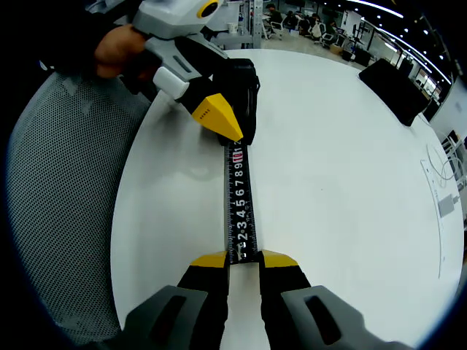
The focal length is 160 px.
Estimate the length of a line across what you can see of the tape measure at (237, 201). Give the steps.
Real span ≈ 2.3 cm
Edge pixels: (226, 203), (252, 200)
Span in pixels = sqrt((252 - 226)^2 + (203 - 200)^2) = 26 px
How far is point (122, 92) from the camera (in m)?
0.19
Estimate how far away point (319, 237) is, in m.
0.13
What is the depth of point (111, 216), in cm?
16.0
